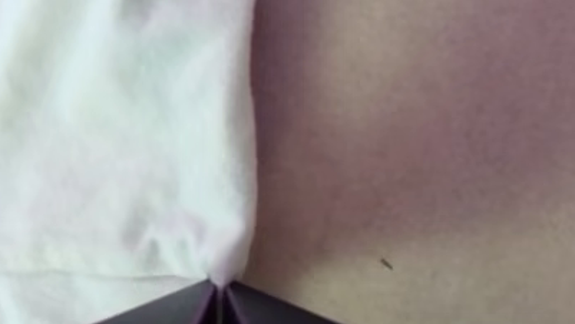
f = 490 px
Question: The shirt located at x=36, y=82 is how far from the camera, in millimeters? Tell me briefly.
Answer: Approximately 108 mm.

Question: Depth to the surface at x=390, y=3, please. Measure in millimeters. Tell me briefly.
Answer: Around 99 mm.

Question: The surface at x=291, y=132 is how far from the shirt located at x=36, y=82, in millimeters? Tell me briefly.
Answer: approx 63 mm

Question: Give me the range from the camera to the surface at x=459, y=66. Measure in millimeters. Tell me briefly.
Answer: Close to 100 mm.

